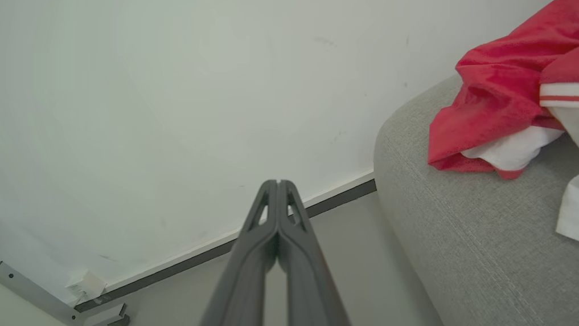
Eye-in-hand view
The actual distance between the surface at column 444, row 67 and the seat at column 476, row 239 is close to 53 centimeters.
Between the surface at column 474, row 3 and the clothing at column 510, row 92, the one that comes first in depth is the clothing at column 510, row 92.
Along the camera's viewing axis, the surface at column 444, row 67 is 63 centimeters out.
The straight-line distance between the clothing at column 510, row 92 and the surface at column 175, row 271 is 98 centimeters.
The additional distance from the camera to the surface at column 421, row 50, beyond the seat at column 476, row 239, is 38 centimeters.
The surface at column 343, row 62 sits 61 centimeters from the camera.
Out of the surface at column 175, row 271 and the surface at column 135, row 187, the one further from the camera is the surface at column 175, row 271.
